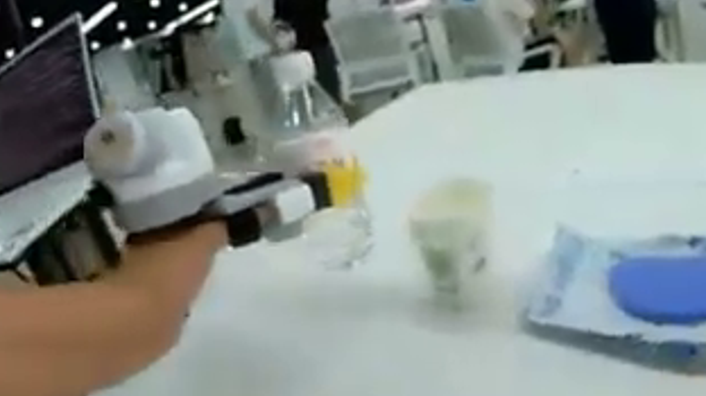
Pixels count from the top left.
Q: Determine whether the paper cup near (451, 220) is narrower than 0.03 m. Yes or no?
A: No.
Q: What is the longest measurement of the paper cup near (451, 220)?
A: 0.09 m.
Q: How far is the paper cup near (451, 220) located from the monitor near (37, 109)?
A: 0.69 m.
